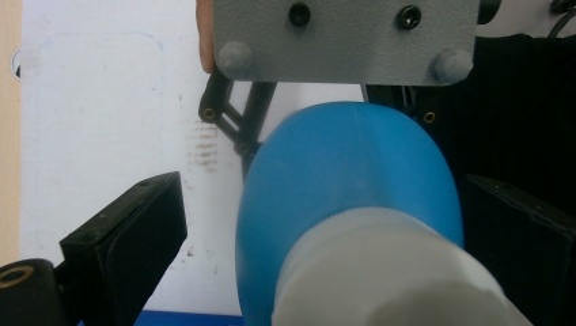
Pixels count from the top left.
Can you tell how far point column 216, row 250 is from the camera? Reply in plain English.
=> Relative to the camera, point column 216, row 250 sits at a depth of 15.5 inches.
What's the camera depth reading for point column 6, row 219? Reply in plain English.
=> The camera depth at point column 6, row 219 is 16.3 inches.
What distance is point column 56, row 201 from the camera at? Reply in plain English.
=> The z-distance from the camera to point column 56, row 201 is 16.0 inches.
